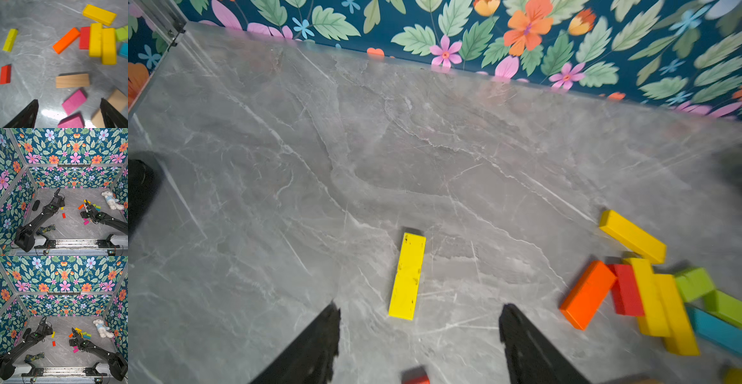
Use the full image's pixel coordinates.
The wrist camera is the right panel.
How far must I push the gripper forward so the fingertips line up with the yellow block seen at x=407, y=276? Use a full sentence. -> The along-axis distance from the fingertips to the yellow block seen at x=407, y=276 works out to 12.3 cm.
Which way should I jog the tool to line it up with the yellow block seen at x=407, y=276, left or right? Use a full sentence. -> Relative to the end effector, the yellow block seen at x=407, y=276 falls on the left.
